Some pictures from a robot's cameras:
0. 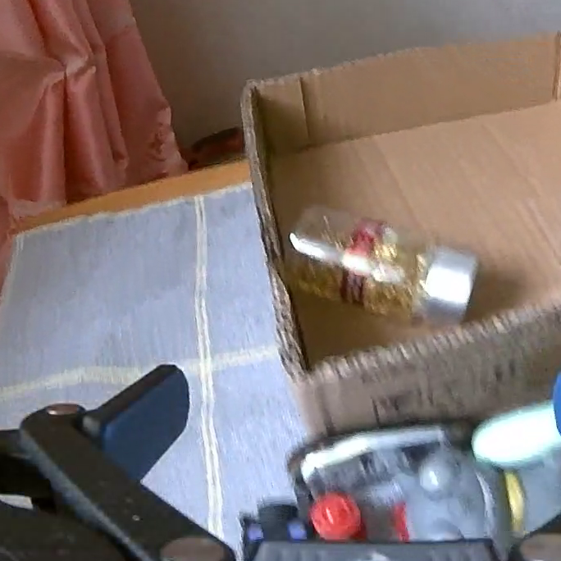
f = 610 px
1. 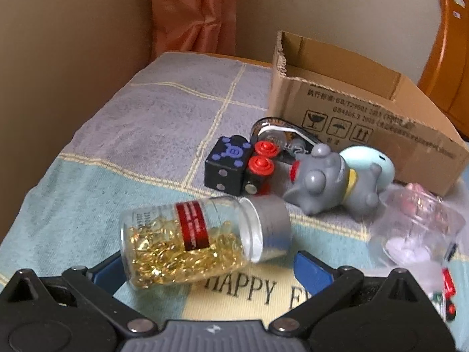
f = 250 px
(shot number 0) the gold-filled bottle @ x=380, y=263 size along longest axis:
9.3 centimeters
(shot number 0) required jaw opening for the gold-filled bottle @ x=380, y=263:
4.2 centimeters
